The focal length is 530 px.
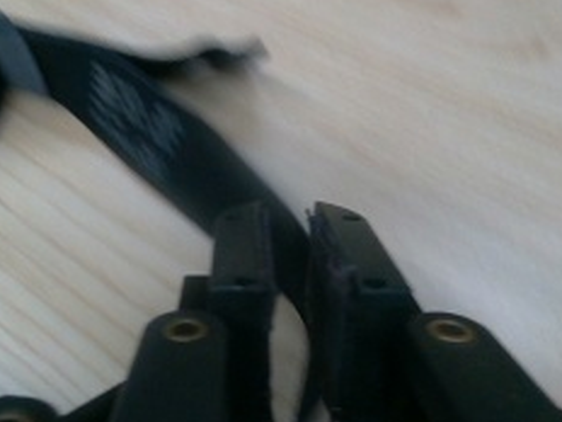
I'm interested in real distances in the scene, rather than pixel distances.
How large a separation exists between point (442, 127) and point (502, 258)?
44 millimetres

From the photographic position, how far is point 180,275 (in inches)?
5.77

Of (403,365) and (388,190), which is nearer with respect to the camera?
(403,365)

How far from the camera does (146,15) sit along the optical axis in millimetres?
177

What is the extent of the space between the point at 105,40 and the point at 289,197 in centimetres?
8.2

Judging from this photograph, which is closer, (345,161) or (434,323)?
(434,323)

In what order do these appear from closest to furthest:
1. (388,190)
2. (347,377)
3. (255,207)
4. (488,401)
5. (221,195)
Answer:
(488,401) < (347,377) < (255,207) < (221,195) < (388,190)

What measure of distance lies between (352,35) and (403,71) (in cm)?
2.1

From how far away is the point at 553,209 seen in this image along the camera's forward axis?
0.543 ft

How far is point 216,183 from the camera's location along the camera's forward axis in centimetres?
13.8

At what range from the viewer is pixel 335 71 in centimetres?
17.6

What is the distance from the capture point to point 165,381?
0.194 ft

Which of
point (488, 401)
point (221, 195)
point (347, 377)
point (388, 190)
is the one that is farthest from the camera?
point (388, 190)

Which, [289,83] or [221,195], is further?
[289,83]

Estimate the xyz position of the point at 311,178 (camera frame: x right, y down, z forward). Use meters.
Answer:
(0.009, -0.010, 0.162)

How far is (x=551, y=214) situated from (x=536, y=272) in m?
0.02

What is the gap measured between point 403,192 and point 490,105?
0.04 metres

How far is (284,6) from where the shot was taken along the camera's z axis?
0.602 feet

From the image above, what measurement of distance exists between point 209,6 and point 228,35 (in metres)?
0.01

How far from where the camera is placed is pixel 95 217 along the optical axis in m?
0.15

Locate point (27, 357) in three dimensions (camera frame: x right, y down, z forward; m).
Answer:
(-0.068, 0.039, 0.134)

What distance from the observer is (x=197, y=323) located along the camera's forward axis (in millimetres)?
71

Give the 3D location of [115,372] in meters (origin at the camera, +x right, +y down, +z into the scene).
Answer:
(-0.044, 0.043, 0.136)
